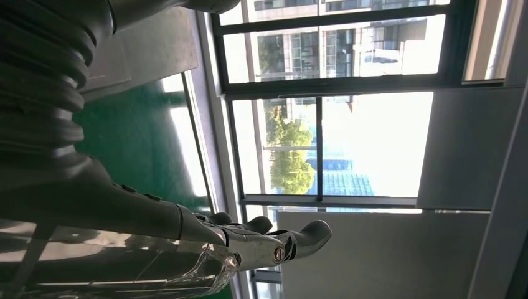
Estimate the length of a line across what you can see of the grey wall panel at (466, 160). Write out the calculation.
Actual span ≈ 70.0 cm
Edge pixels: (459, 209), (478, 88)
Span in the image = √((478 − 459)² + (209 − 88)²) = 122 px
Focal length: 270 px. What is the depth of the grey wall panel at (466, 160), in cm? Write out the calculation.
Distance = focal length × actual span / span in the image = 270 × 70.0 / 122 = 154.9 cm
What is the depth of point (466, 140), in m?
1.493
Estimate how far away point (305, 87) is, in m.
1.723
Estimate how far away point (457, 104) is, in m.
1.469
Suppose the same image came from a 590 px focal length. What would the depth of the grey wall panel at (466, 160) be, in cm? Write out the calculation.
Distance = focal length × actual span / span in the image = 590 × 70.0 / 122 = 338.5 cm
